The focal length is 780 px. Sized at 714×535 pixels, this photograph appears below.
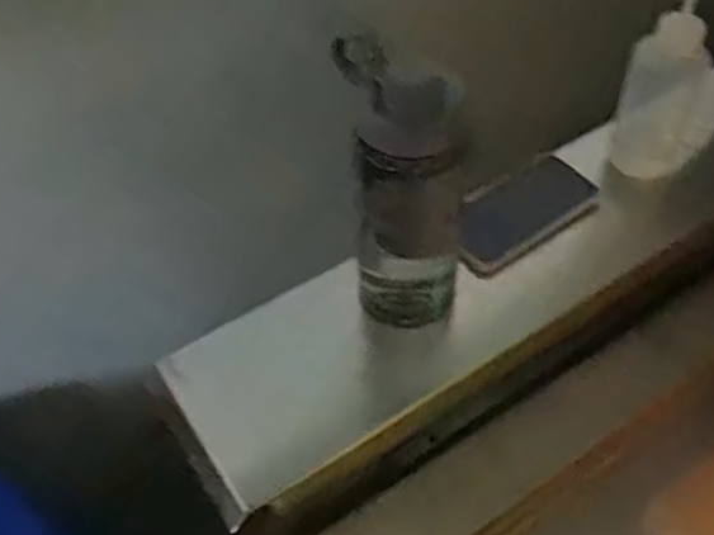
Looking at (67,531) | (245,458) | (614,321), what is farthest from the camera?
(67,531)

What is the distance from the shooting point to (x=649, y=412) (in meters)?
0.73

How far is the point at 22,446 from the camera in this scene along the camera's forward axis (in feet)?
4.59

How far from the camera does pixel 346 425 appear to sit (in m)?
0.71

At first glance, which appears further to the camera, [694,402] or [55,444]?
[55,444]

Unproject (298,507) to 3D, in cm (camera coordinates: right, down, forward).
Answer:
(-4.8, 20.1, 66.7)

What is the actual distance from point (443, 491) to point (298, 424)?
13.9 cm

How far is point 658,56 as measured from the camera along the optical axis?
70.4cm

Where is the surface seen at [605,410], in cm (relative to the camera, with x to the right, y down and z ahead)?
(23.7, 13.6, 73.3)

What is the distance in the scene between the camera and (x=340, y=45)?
58.2cm

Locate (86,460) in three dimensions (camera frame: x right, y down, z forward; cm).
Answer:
(-48.0, 34.6, 145.7)

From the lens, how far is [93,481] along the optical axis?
4.764ft

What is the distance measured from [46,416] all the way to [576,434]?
3.328ft

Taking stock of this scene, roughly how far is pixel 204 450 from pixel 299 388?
0.343 feet

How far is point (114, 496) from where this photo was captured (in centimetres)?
146.1

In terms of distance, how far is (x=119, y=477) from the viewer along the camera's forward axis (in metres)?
1.48

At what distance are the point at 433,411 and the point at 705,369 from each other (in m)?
0.30

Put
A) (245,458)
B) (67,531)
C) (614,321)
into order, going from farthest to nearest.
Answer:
1. (67,531)
2. (614,321)
3. (245,458)

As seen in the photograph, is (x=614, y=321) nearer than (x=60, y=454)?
Yes

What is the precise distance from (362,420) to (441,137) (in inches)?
11.07

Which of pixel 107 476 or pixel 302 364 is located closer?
pixel 302 364

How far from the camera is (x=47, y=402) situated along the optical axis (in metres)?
1.41

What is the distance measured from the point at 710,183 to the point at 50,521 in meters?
1.21
